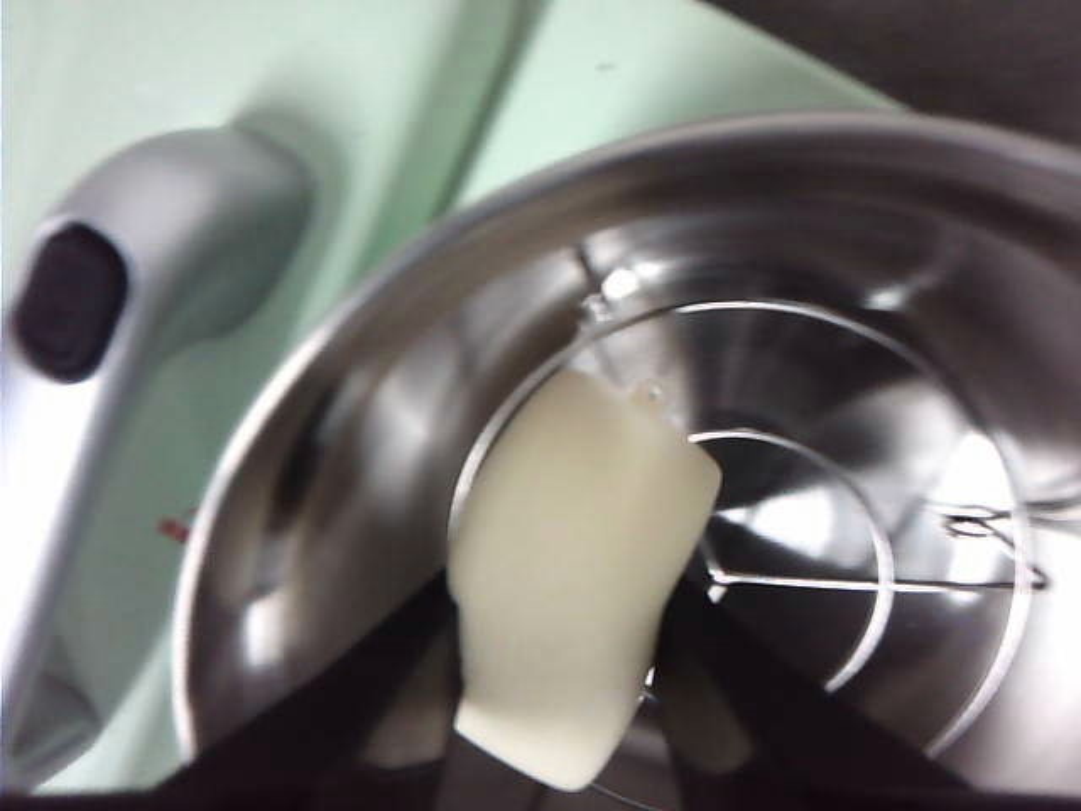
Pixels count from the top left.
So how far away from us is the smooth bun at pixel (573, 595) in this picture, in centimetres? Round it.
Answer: 10 centimetres
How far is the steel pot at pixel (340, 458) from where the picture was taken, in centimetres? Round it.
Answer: 13 centimetres
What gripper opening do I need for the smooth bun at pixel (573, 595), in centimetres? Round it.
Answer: 3 centimetres
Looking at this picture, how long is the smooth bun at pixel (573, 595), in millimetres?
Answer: 53 millimetres
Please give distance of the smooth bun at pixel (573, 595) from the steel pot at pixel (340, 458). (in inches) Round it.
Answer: 2 inches
